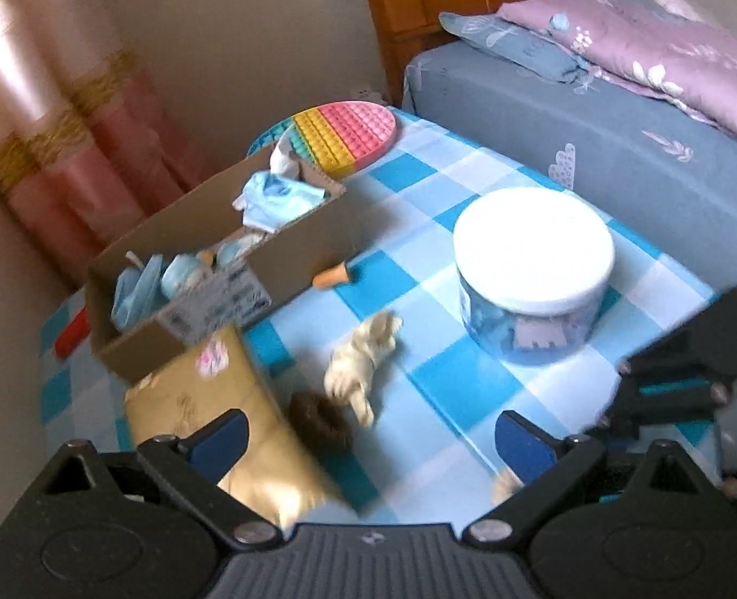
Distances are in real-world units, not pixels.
**Question:** From the point at <390, 280>, how far is the point at <544, 268>? No need to be exact. Use a full sentence.
**Answer:** A straight line from the point at <390, 280> to the point at <544, 268> would be 14 centimetres long.

**Question:** Which one is less deep in the scene, the gold tissue pack at <261, 442> or the point at <562, 77>? Use a full sentence.
**Answer:** Between the point at <562, 77> and the gold tissue pack at <261, 442>, the nearer to the camera turns out to be the gold tissue pack at <261, 442>.

**Question:** distance camera the point at <681, 213>
No need to be exact. Use a full sentence.
**Answer:** The z-distance from the camera to the point at <681, 213> is 51 centimetres.

**Question:** Which is closer: the point at <602, 77>, the point at <390, 280>? Use a full sentence.
**Answer:** Depth-wise, of the point at <602, 77> and the point at <390, 280>, the nearer is the point at <390, 280>.

**Question:** The point at <544, 268> and the point at <299, 387>: which of them is farther from the lens? Use a full sentence.
**Answer:** Seen from the camera, of the point at <544, 268> and the point at <299, 387> the further one is the point at <299, 387>.

